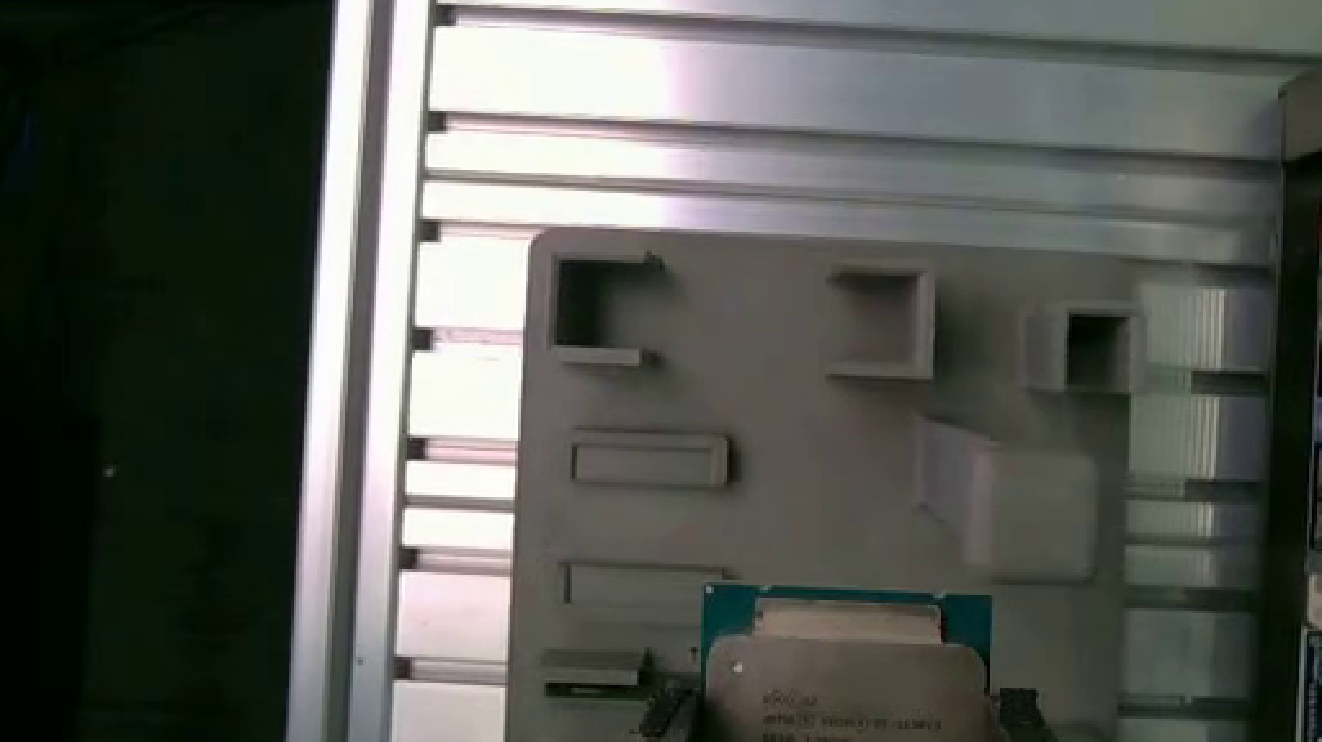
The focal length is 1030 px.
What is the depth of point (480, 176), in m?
0.376
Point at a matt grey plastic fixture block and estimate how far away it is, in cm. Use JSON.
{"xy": [1078, 343], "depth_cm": 35.8}
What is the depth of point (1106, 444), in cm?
36.7
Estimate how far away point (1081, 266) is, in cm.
36.9
